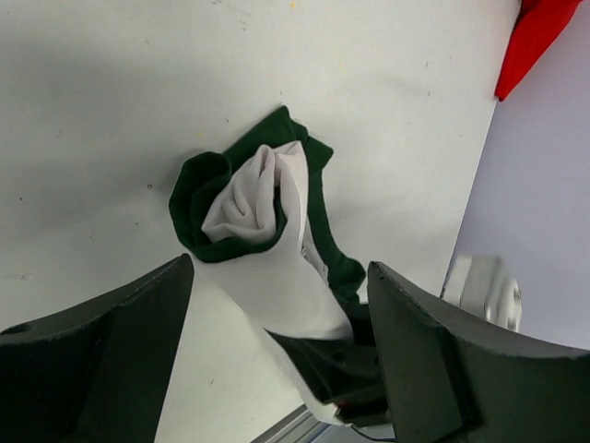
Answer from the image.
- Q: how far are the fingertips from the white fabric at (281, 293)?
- around 5.5 cm
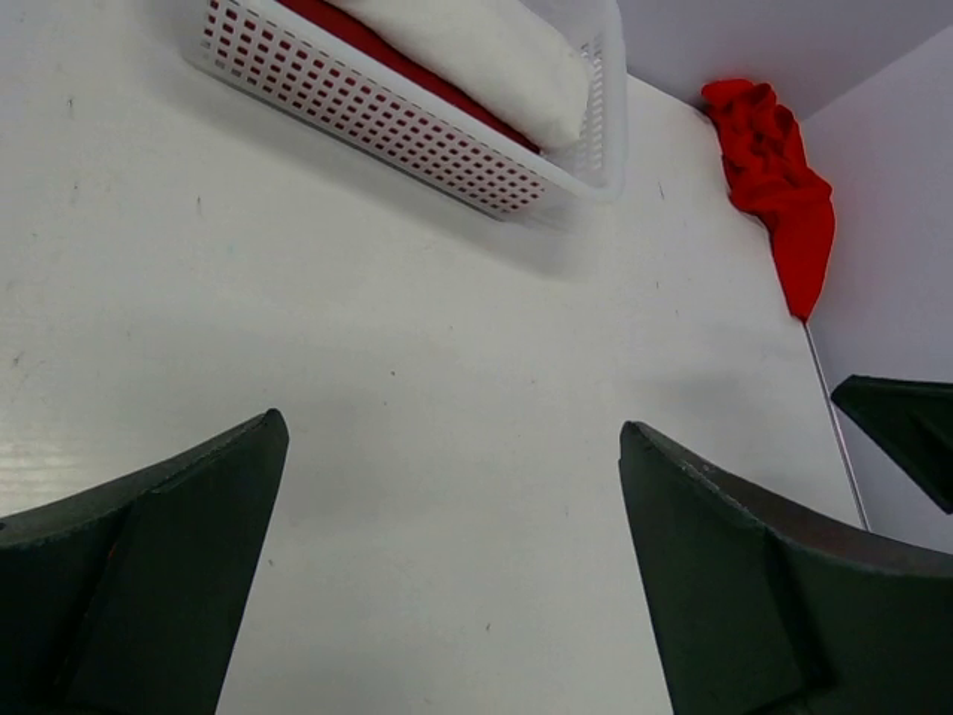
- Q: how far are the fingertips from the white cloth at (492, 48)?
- around 37.2 cm
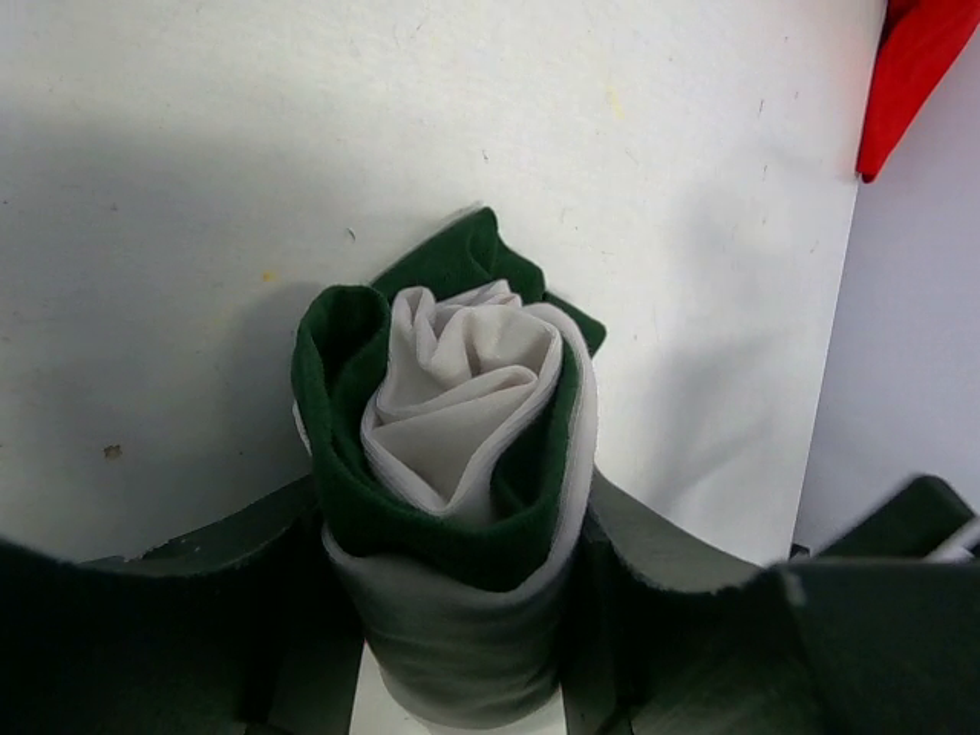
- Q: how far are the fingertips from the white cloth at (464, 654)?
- around 5.8 cm
